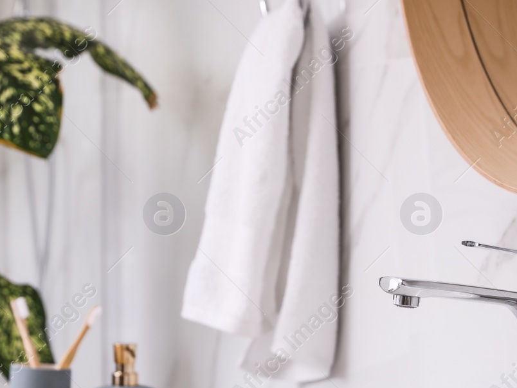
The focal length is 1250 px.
the toothbrush @ (24,331) camera range: 1.76m
the soap dispenser pump camera depth: 1.76m
est. distance the soap dispenser pump @ (118,385) to the toothbrush @ (24,331): 0.16m
